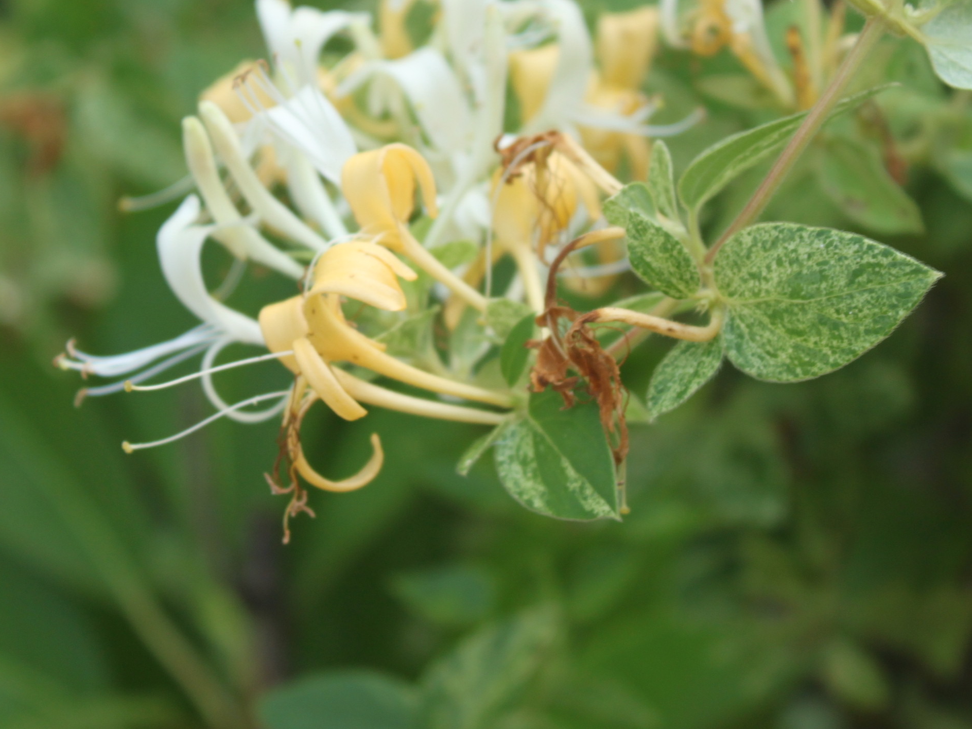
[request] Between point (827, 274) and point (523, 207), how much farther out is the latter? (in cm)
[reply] ~4.1 cm
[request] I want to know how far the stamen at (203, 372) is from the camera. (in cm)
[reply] ~26.4 cm
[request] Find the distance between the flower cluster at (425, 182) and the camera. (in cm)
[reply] ~26.4 cm
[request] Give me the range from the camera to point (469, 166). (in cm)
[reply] ~27.8 cm
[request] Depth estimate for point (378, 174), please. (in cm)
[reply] ~25.7 cm
